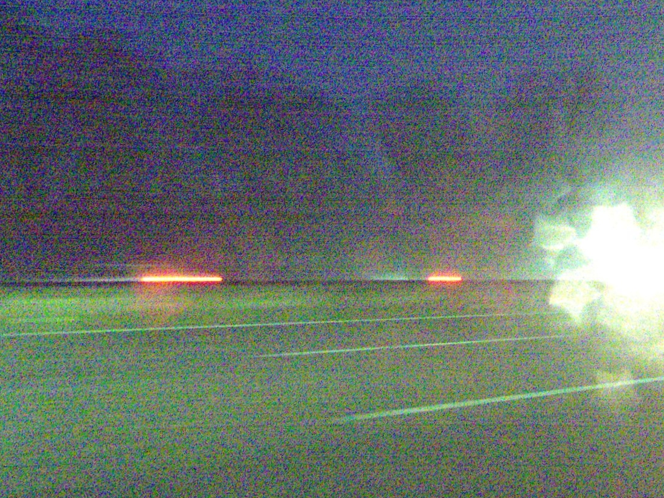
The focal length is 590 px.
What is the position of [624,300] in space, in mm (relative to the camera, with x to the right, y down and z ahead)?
(9400, 1579, 17956)

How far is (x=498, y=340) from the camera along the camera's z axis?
1011cm

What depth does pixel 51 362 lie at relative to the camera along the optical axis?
332 inches

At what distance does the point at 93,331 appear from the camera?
11.5 m

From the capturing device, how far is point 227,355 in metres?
8.82

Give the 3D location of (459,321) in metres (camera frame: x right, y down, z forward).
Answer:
(2.79, 1.52, 12.71)

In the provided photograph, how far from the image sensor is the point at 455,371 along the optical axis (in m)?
7.44

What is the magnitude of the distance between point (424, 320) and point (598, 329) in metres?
3.74

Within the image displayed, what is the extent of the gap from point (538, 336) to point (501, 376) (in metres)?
3.51

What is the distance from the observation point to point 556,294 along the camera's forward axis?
17259mm

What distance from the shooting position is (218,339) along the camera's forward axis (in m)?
10.2

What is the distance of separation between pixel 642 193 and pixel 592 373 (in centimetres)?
1511

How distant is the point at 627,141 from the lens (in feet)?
64.5

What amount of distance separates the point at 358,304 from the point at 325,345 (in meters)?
5.34

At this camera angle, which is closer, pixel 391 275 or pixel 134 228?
pixel 391 275

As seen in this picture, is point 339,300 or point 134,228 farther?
point 134,228

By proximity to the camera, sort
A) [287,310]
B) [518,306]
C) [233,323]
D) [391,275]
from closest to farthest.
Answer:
[233,323]
[287,310]
[518,306]
[391,275]

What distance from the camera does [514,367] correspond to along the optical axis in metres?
7.67

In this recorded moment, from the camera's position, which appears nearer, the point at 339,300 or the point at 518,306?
the point at 339,300

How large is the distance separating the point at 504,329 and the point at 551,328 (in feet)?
3.85

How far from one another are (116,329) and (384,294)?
6.35 metres

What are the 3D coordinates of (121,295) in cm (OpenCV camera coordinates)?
(-423, 92, 1308)

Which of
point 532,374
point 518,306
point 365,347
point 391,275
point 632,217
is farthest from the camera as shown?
point 632,217
